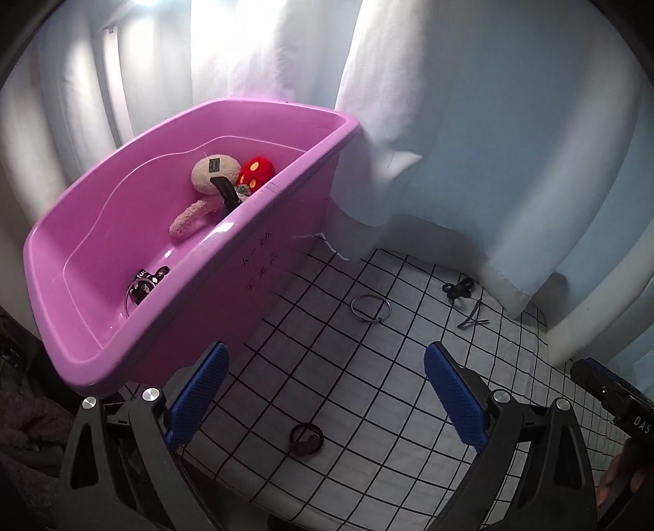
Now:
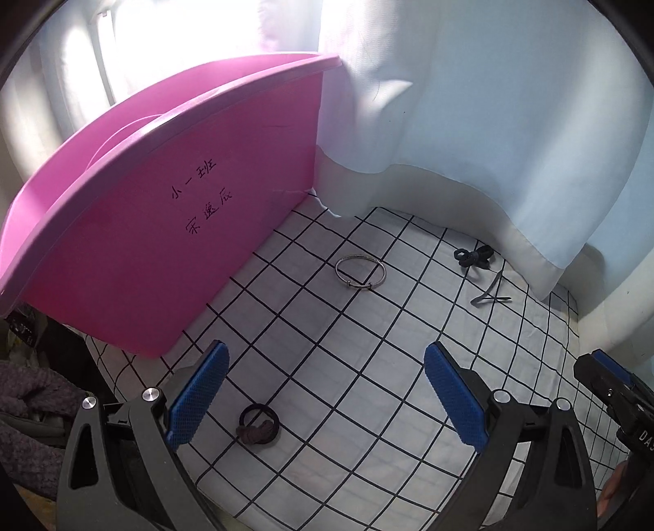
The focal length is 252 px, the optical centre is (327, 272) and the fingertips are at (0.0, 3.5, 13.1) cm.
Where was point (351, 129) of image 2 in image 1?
[365, 189]
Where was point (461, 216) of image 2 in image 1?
[448, 255]
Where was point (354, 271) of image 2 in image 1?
[365, 308]
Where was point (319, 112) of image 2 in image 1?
[335, 171]
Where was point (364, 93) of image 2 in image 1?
[379, 159]
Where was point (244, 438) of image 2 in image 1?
[295, 452]
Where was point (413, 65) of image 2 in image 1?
[425, 140]
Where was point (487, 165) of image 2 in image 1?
[473, 215]
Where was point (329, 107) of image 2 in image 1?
[344, 166]
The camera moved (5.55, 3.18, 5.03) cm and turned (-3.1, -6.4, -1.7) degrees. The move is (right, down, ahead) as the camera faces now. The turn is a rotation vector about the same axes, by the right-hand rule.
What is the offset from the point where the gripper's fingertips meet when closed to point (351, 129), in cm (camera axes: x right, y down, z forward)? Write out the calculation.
Match in image 1: (365, 189)
Lens distortion: large, but it has little effect on this depth
Corrected for the turn = (365, 189) rotated by (3.1, 6.4, 1.7) degrees = (398, 173)
Shift in x = 398 - 351 = 47 px
Pixels from centre = 398 - 327 = 71 px
Depth = (focal length * move right - pixels from centre * move ahead) / shift = (252 * 5.55 - 71 * 5.03) / 47 = (1398.6 - 357.13) / 47 = 1041.47 / 47 = 22.2 cm
Right of the camera ≈ 2.4 cm
Down from the camera ≈ -14.4 cm
Offset = (right, down, depth) - fingertips = (2.4, -14.4, 22.2) - (0.0, 3.5, 13.1) = (2.4, -17.9, 9.1) cm
If I closed now, would that point be between the fingertips? no
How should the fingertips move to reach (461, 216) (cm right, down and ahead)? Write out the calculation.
Match in image 1: (448, 255)
Lens distortion: too large to triangulate
Depth ≈ 28.4 cm
Right of the camera ≈ 17.3 cm
Down from the camera ≈ -7.2 cm
Offset = (right, down, depth) - fingertips = (17.3, -7.2, 28.4) - (0.0, 3.5, 13.1) = (17.3, -10.7, 15.3) cm
If I closed now, would that point be between the fingertips? no
